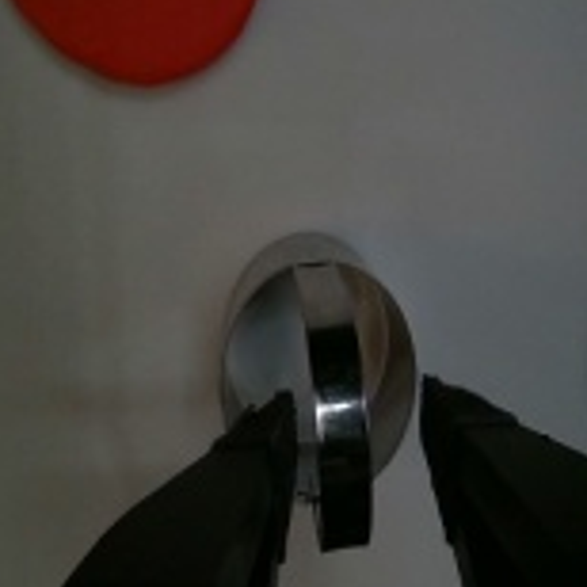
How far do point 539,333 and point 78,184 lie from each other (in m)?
0.161

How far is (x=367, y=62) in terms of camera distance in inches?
7.53

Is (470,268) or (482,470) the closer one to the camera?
(482,470)

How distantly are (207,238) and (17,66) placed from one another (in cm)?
6.6

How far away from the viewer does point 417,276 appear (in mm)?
204

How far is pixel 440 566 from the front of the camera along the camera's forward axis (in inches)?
8.82

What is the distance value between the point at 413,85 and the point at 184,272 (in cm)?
8.7

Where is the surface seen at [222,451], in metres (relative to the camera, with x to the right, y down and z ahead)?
(-0.013, 0.022, 0.110)

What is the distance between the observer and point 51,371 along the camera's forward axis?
0.650 ft

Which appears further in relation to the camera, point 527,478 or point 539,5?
point 539,5

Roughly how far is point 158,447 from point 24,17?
0.107m

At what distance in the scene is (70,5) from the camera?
174 mm

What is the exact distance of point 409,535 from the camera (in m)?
0.221

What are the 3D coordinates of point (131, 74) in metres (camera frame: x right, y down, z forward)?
(-0.046, -0.047, 0.176)

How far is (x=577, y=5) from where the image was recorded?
0.636ft

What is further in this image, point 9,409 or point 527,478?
point 9,409

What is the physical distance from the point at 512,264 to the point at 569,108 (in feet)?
0.142

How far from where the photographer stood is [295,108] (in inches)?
7.54

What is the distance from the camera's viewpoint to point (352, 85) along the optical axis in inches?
7.56

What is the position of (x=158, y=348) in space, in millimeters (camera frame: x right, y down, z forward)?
(-45, 14, 200)
